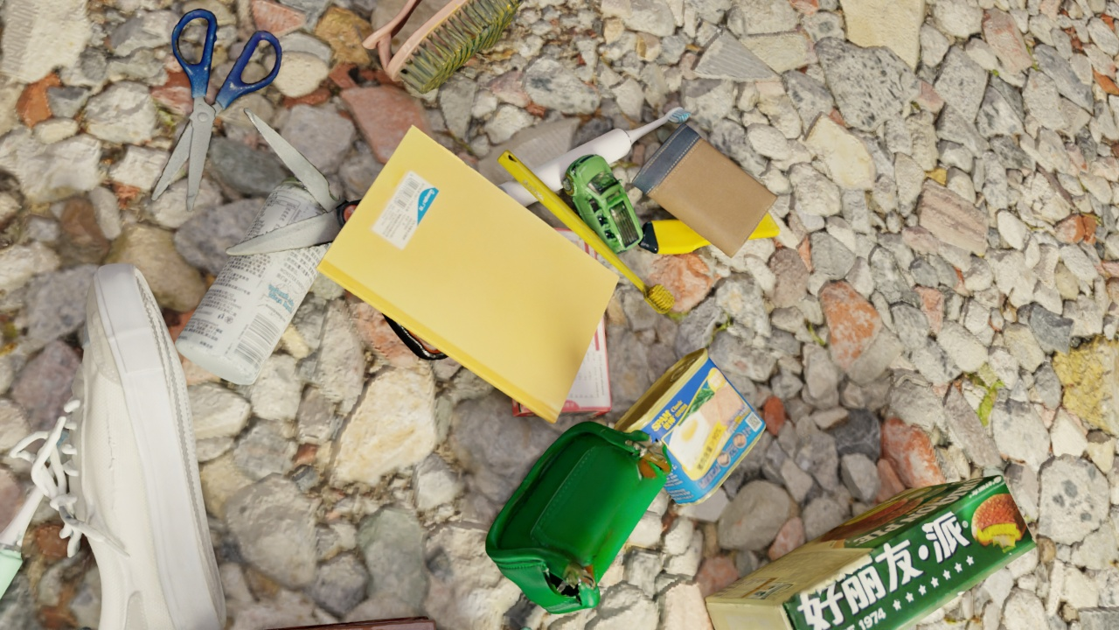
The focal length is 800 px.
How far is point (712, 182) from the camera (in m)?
0.711
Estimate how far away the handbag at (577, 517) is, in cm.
56.8
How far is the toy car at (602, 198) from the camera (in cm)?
68.9
